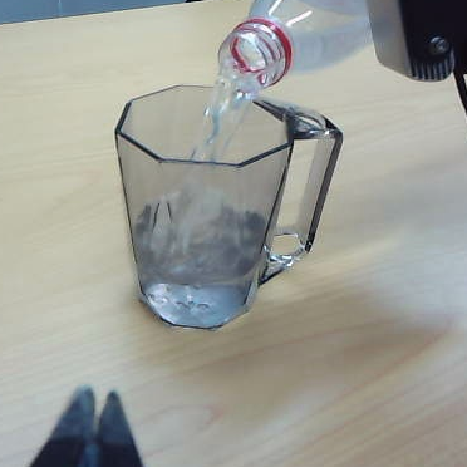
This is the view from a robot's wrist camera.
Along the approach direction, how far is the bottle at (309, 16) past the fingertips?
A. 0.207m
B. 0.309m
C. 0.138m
A

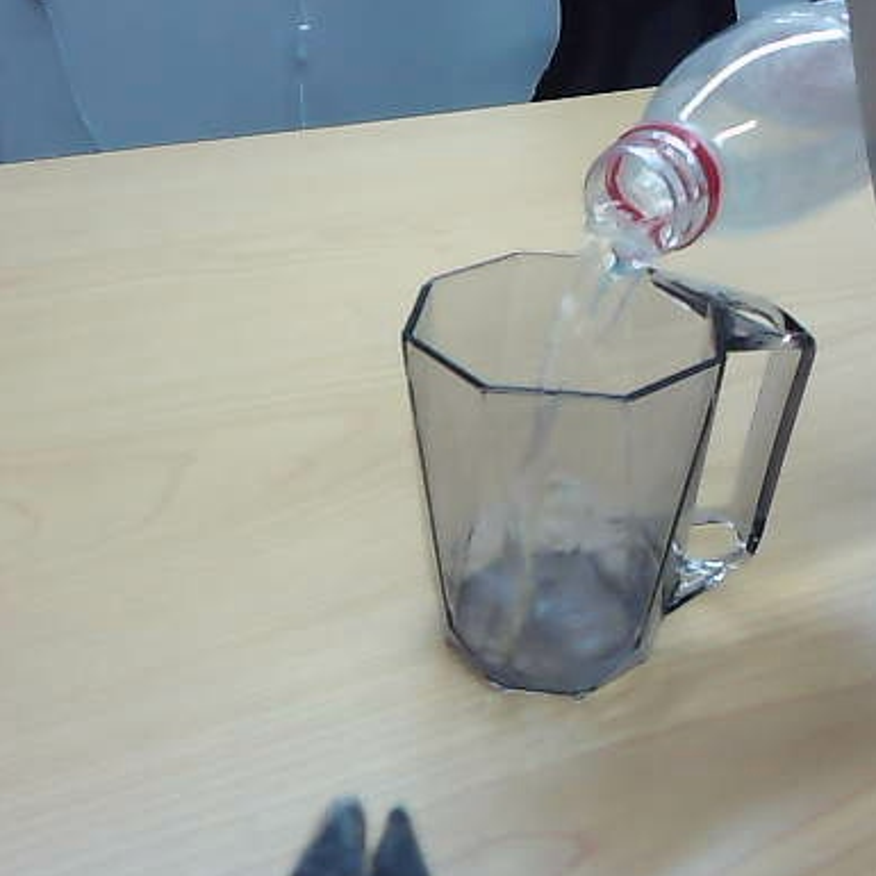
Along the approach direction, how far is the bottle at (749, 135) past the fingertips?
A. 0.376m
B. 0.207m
B

